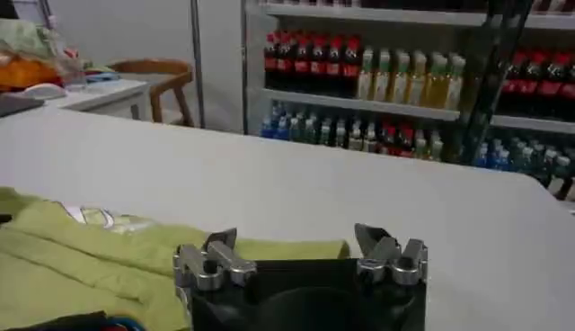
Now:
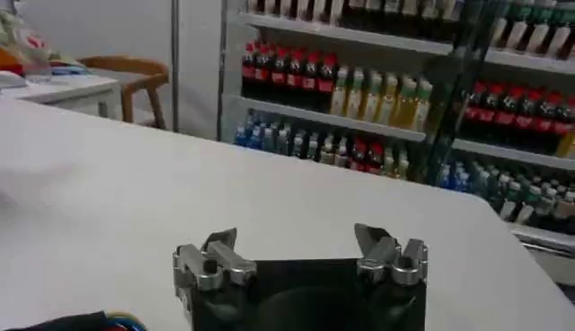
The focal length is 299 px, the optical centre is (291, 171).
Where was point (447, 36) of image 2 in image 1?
[481, 5]
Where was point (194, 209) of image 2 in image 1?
[232, 203]
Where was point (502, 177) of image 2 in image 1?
[548, 152]
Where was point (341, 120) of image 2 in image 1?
[369, 105]
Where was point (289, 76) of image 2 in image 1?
[313, 63]
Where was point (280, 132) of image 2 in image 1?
[307, 121]
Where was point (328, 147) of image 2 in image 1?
[356, 133]
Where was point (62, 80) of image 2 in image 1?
[96, 87]
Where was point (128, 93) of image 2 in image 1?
[157, 94]
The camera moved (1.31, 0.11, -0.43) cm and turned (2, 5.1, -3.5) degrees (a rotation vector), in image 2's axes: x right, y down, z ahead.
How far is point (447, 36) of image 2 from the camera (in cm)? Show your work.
Match in image 1: (481, 5)
Lens distortion: small
Corrected for the turn = (481, 5) rotated by (-2, -5.1, 3.5) degrees = (451, 37)
Shift in x = 451 - 447 = 4 px, too small to triangulate
Depth ~ 118.5 cm
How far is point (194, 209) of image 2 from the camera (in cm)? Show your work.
Match in image 1: (232, 203)
Lens distortion: small
Corrected for the turn = (232, 203) rotated by (-2, -5.1, 3.5) degrees = (201, 210)
Shift in x = 201 - 194 = 7 px, too small to triangulate
Depth ~ 45.5 cm
